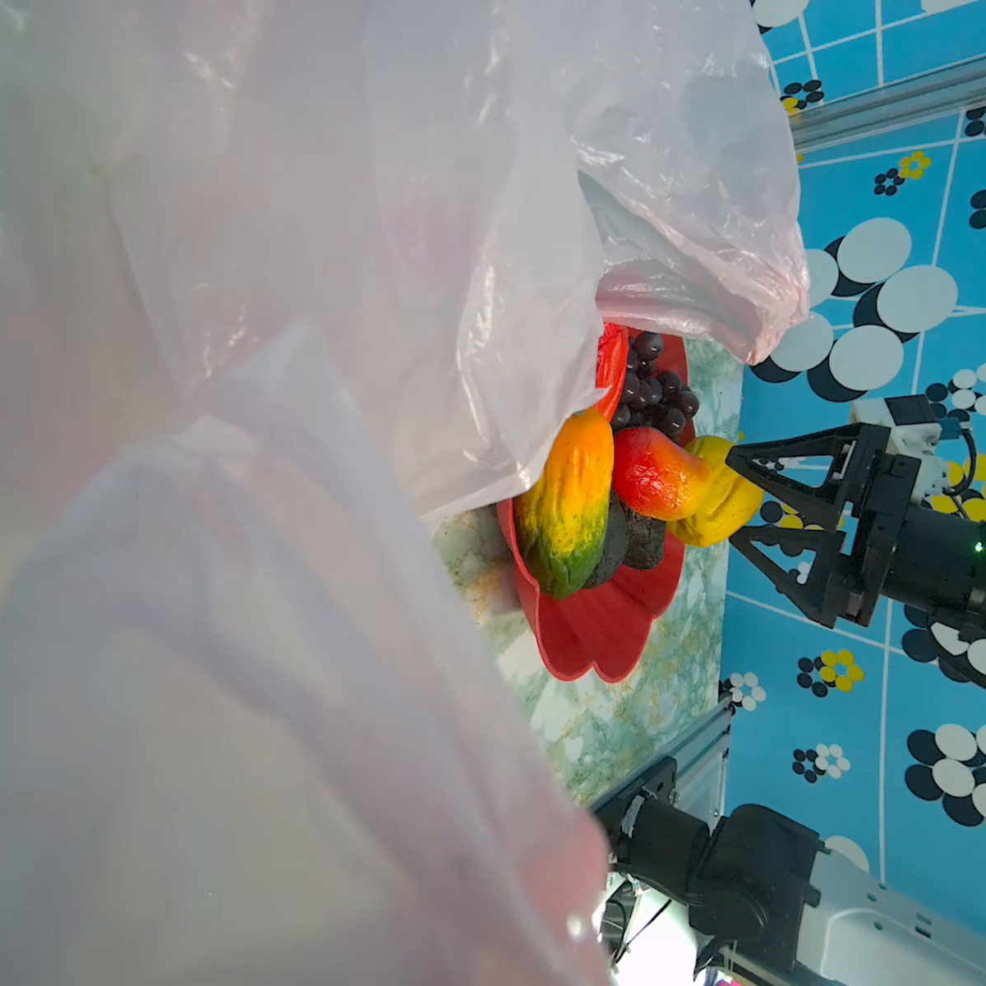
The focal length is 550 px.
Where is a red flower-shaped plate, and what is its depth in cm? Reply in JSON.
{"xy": [594, 628], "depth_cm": 38.8}
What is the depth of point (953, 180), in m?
0.675
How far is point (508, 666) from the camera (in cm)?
36.8
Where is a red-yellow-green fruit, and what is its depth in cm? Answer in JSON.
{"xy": [660, 477], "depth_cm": 34.5}
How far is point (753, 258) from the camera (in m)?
0.245
